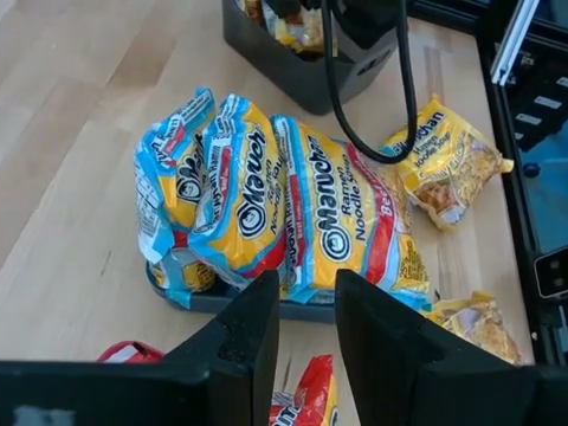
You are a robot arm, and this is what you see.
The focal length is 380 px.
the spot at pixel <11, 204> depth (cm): 31.7
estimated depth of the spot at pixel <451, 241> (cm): 40.8
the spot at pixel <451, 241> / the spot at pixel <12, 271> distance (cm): 40.8
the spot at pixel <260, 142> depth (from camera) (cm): 24.4
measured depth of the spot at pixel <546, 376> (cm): 3.5
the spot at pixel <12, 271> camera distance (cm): 29.1
